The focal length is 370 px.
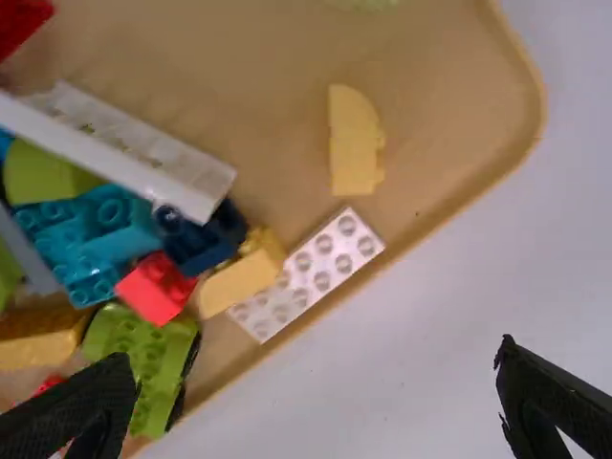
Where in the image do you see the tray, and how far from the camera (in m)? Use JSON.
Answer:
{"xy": [454, 106], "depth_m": 0.188}

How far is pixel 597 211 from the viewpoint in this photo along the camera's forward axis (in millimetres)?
210

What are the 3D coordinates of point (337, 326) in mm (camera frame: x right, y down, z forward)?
(15, 60, 240)

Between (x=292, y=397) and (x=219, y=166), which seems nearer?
(x=219, y=166)

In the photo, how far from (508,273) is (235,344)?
17.6 centimetres

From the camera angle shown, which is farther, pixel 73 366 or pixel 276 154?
pixel 73 366

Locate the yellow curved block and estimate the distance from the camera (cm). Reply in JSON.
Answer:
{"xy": [354, 144], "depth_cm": 16.7}

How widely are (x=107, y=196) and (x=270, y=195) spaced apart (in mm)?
83

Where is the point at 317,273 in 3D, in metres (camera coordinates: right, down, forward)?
(0.002, 0.023, 0.214)

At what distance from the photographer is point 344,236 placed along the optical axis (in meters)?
0.21

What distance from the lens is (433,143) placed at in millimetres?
195

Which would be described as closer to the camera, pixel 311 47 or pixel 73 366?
pixel 311 47

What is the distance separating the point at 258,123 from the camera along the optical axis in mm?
192

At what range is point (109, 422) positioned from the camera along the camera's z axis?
8.3cm

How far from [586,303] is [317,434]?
20.2 centimetres

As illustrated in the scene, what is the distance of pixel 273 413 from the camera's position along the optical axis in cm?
26.7

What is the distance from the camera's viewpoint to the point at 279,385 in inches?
10.16

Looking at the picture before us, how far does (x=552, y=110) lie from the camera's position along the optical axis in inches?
7.52

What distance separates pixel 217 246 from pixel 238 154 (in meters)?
0.05
